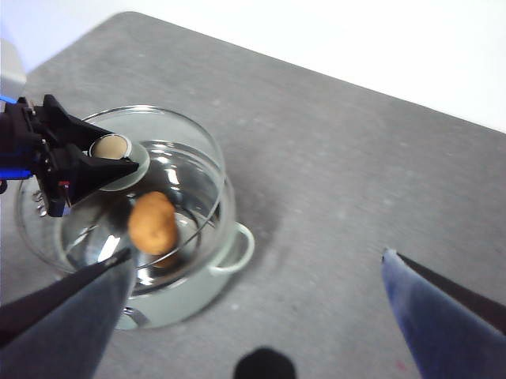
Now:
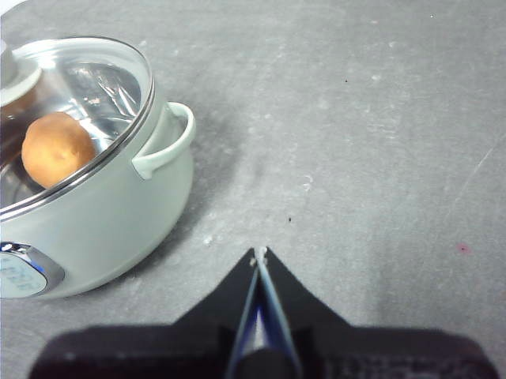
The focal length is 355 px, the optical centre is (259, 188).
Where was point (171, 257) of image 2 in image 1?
[208, 312]
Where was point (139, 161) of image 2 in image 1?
[214, 269]
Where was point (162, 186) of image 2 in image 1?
[218, 276]
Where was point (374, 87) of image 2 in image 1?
[383, 211]
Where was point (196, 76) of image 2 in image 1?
[252, 153]
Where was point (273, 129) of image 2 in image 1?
[300, 225]
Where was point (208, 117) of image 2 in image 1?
[255, 197]
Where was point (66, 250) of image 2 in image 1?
[154, 311]
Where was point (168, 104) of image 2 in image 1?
[236, 224]
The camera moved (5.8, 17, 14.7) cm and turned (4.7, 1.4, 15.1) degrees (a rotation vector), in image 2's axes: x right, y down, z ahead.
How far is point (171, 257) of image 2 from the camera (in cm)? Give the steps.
Match in image 1: (208, 312)
Lens distortion: small
With the camera's turn undone = (208, 312) rotated by (-4.7, -1.4, -15.1) degrees = (237, 356)
Shift in y = 356 - 257 = 99 px
Pixels from centre = 356 - 188 = 168 px
Depth = (focal length × move down - pixels from centre × move ahead) / shift = (355 × 17 - 168 × 14.7) / 99 = (6035 - 2469.6) / 99 = 3565.4 / 99 = 36.0 cm
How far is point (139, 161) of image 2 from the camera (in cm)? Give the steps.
Match in image 1: (214, 269)
Lens distortion: small
With the camera's turn undone = (214, 269) rotated by (-4.7, -1.4, -15.1) degrees = (231, 311)
Shift in y = 311 - 161 = 150 px
Pixels from centre = 311 - 188 = 123 px
Depth = (focal length × move down - pixels from centre × move ahead) / shift = (355 × 17 - 123 × 14.7) / 150 = (6035 - 1808.1) / 150 = 4226.9 / 150 = 28.2 cm
